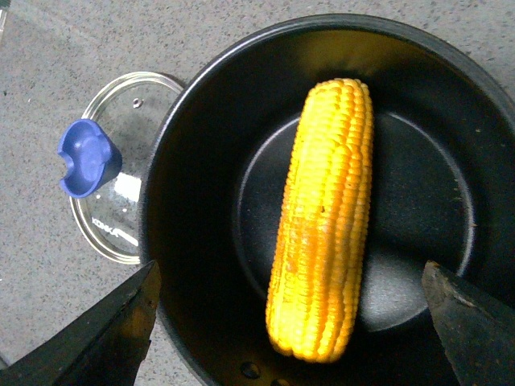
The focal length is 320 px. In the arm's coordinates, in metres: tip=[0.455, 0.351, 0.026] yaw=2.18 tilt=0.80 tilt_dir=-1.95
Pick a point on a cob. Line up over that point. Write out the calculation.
Cob: pixel (323, 217)
Going straight down, the gripper lands at: (343, 256)
Offset right in the picture ≈ -0.009 m
Offset up in the picture ≈ 0.021 m
Picture right, in the arm's axes = (cos(yaw), sin(yaw)) = (cos(2.18), sin(2.18)) = (-0.572, 0.820)
Picture up, in the arm's axes = (-sin(yaw), cos(yaw)) = (-0.820, -0.572)
Move = offset right · picture right + offset up · picture up = -0.009 · (-0.572, 0.820) + 0.021 · (-0.820, -0.572) = (-0.012, -0.019) m
Goal = tip + move = (0.455, 0.351) + (-0.012, -0.019) = (0.443, 0.332) m
Distance to move = √((-0.012)² + (-0.019)²) = 0.022 m
Lined up before the move (within 0.02 m)? 0.022 ≥ 0.02, so no
